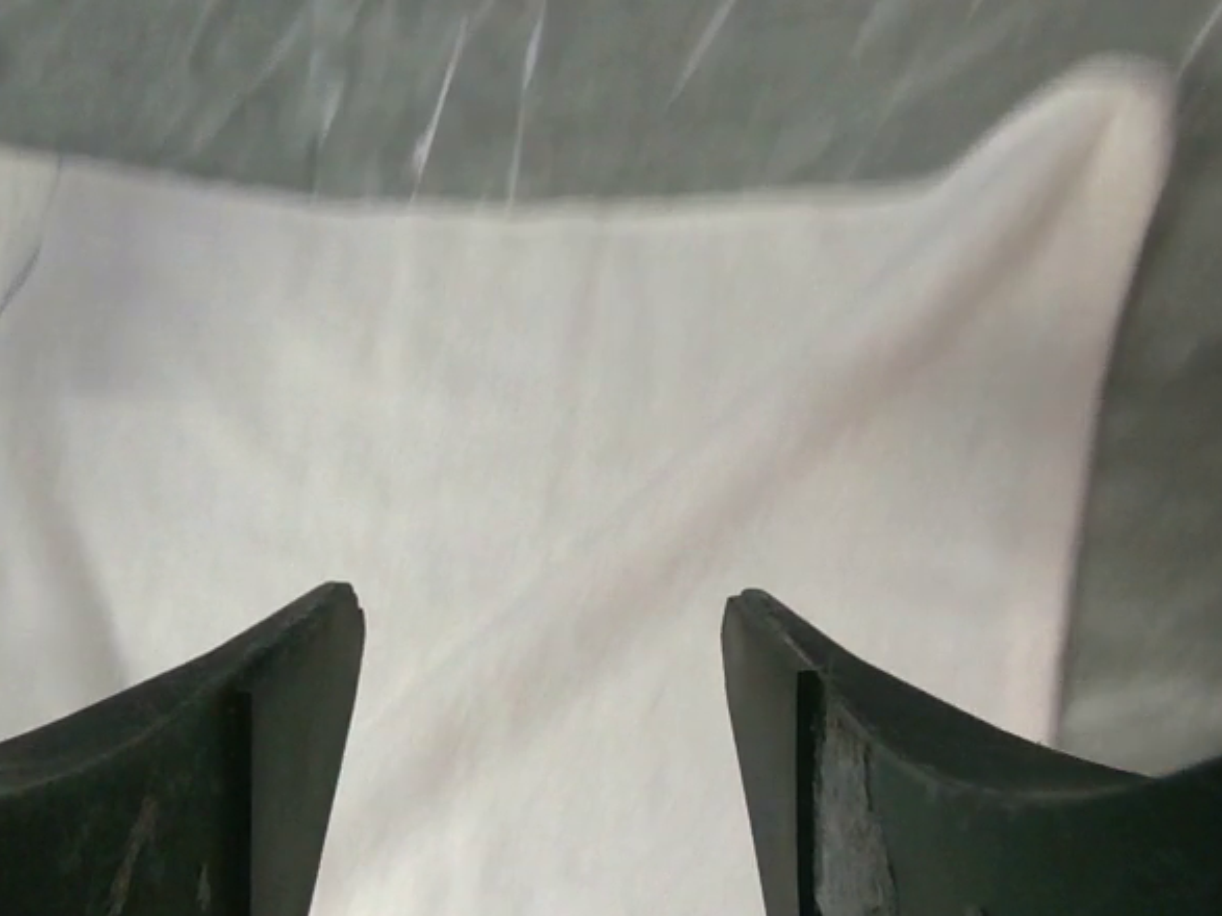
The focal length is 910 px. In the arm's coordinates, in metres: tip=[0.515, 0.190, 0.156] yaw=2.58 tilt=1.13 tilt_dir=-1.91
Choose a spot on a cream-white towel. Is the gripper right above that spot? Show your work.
Cream-white towel: at (563, 417)
Going straight down, the gripper lands at: (758, 648)
Gap right in the image: about -0.066 m
Gap up in the image: about 0.082 m
Image right, in the arm's axes = (cos(yaw), sin(yaw)) = (cos(2.58), sin(2.58)) = (-0.846, 0.533)
Image up, in the arm's axes = (-sin(yaw), cos(yaw)) = (-0.533, -0.846)
Move = gap right * image right + gap up * image up = -0.066 * (-0.846, 0.533) + 0.082 * (-0.533, -0.846) = (0.012, -0.105) m
Goal = tip + move = (0.515, 0.190) + (0.012, -0.105) = (0.527, 0.085) m
Length of the move = sqrt(0.012^2 + (-0.105)^2) = 0.106 m
Lined up (within 0.02 m)? 0.106 >= 0.02, so no
